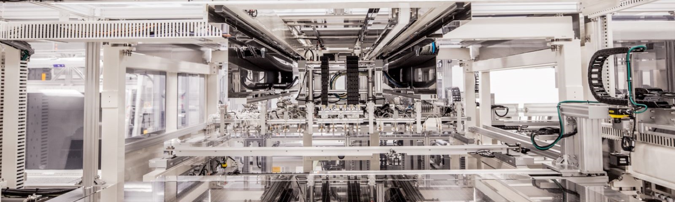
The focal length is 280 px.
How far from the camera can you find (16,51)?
6.23ft

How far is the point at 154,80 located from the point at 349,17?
3.16 meters

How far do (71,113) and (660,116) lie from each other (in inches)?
249

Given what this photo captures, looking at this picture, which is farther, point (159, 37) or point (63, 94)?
point (63, 94)

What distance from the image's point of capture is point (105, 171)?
2.22m

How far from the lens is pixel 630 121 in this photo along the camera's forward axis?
1742 mm

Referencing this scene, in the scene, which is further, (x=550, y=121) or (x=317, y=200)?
(x=550, y=121)

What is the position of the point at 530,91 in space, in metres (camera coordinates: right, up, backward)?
(3.57, 0.18, -5.26)

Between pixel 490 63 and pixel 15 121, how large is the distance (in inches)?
164

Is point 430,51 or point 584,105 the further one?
point 430,51

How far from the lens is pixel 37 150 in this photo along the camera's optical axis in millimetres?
4086

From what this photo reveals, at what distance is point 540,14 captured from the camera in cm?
246

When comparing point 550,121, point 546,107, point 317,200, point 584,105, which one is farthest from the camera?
point 546,107

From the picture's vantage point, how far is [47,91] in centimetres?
423

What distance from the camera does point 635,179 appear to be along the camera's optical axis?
1868mm

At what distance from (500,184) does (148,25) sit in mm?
2308

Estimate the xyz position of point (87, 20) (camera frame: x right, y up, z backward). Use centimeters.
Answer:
(-180, 58, -204)

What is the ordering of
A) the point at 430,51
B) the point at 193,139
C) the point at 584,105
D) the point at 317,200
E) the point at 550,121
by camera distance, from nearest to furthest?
1. the point at 317,200
2. the point at 584,105
3. the point at 430,51
4. the point at 193,139
5. the point at 550,121

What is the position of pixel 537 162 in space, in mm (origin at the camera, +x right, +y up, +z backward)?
(1805, -557, -2568)

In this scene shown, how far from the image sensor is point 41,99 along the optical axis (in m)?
4.18

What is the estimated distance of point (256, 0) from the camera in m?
1.25

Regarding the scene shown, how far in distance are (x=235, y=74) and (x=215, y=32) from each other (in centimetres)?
31

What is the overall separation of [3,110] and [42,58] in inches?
109
